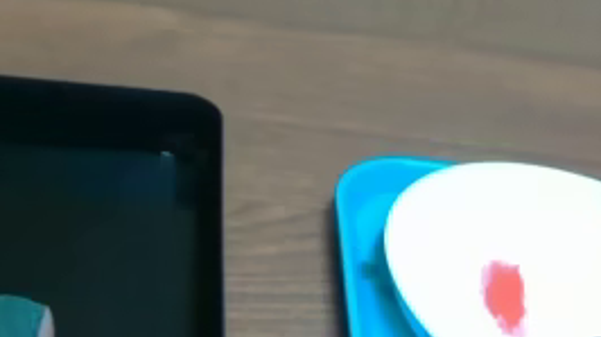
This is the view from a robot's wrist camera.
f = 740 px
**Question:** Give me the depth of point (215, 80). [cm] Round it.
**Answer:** Approx. 52 centimetres

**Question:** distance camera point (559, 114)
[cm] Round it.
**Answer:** Approx. 56 centimetres

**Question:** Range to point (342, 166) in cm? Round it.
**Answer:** Approx. 46 centimetres

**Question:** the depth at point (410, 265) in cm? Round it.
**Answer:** Approx. 36 centimetres

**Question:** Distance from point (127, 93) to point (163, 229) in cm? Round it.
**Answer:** Approx. 8 centimetres

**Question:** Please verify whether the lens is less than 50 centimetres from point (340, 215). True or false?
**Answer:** True

